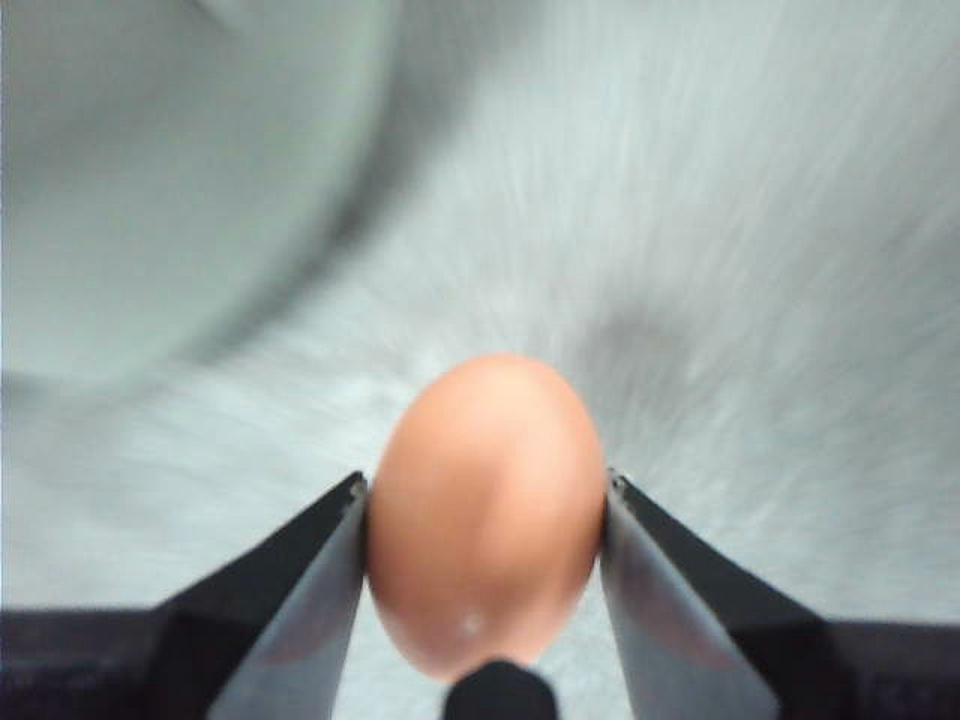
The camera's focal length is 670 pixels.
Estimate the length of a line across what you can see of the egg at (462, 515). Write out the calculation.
Actual size ≈ 4.1 cm
Edge pixels: (369, 505), (600, 531)
Size in the image = sqrt((600 - 369)^2 + (531 - 505)^2) = 232 px
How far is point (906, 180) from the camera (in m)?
0.193
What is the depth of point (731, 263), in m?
0.198
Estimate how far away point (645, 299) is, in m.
0.201
